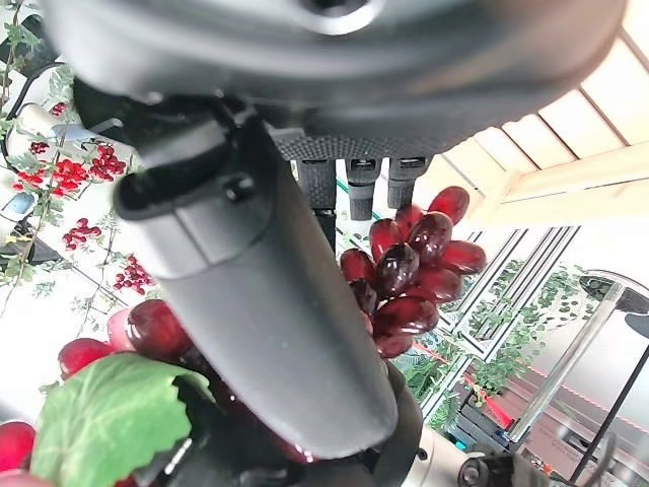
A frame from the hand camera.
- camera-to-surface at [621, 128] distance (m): 0.358
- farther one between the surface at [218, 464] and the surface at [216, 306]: surface at [218, 464]
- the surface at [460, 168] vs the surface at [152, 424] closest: surface at [152, 424]
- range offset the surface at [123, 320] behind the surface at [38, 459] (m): 0.032
